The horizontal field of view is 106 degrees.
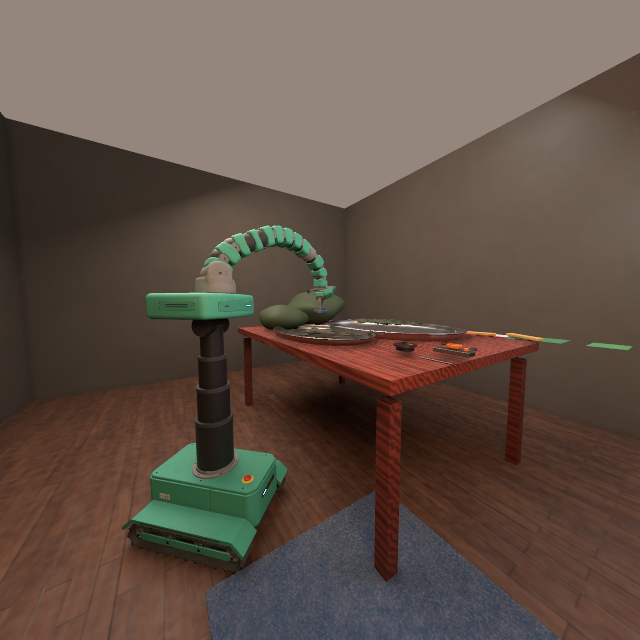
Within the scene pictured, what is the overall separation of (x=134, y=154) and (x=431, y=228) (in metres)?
3.591

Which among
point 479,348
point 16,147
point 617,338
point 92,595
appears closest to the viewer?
point 92,595

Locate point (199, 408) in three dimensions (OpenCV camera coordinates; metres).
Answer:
(-0.523, 0.384, 1.038)

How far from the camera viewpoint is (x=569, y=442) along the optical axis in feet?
5.542

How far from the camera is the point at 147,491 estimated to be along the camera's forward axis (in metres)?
1.256

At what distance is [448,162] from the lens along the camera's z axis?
276.9 cm

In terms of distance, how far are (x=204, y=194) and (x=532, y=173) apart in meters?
3.576

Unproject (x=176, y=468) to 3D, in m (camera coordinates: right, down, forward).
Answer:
(-0.650, 0.673, 1.085)

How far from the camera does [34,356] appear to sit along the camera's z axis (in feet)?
7.897

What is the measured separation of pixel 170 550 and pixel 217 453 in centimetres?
37.4

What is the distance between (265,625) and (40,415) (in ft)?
8.797

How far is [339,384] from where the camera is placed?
113.83 inches

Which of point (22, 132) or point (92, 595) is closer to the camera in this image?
point (92, 595)

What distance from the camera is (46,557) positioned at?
93.1 centimetres

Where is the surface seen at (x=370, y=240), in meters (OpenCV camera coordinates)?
(0.814, -1.282, 3.860)

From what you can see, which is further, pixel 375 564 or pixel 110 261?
pixel 110 261

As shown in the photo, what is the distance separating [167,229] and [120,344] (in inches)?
57.92

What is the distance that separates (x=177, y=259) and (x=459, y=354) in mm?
3257

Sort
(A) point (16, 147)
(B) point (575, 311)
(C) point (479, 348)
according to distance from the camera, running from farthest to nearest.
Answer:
(A) point (16, 147) > (B) point (575, 311) > (C) point (479, 348)

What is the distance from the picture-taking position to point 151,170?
2.823 m

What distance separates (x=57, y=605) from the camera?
0.784 metres

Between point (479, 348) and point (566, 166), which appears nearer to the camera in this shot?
point (479, 348)

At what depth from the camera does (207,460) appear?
1.033 metres
